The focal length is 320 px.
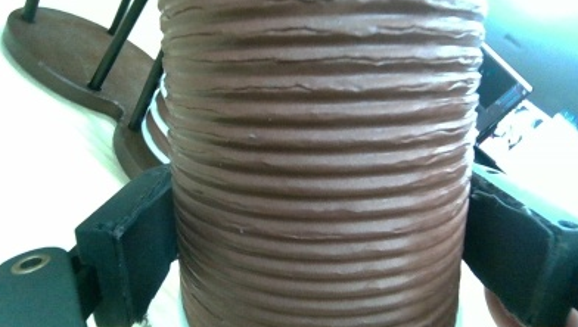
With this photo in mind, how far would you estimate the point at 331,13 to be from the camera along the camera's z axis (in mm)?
49

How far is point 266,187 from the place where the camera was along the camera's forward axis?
56 mm

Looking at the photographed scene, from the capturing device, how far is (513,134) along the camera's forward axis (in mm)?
1705

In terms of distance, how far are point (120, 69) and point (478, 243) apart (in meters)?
0.24

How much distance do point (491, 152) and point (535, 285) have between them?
1.98 m

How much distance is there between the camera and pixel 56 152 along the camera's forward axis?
0.16 m

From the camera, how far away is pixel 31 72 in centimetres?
18.4

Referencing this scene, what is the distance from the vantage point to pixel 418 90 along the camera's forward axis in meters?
0.06

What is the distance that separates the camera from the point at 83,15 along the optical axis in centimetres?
28.0

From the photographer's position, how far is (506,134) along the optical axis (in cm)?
171.7

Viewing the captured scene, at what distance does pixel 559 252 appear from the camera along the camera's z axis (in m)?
0.06

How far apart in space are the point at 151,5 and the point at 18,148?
340mm

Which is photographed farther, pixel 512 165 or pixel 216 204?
pixel 512 165

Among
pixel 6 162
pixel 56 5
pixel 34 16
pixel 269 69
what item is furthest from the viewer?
pixel 56 5

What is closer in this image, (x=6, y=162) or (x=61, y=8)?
(x=6, y=162)

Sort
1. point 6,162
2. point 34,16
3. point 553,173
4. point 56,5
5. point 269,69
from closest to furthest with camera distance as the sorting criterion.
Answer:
point 269,69, point 6,162, point 34,16, point 56,5, point 553,173

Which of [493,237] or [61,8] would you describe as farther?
[61,8]

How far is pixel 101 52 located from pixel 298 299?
0.24 meters

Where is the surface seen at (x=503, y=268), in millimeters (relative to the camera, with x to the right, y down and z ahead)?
(49, 24, 72)

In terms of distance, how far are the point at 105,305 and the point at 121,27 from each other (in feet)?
0.55

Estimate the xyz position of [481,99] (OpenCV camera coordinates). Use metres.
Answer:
(1.028, -0.343, 1.702)

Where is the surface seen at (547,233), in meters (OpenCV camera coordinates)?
(0.049, 0.013, 0.061)

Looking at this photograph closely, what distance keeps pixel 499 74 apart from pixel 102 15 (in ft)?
6.26
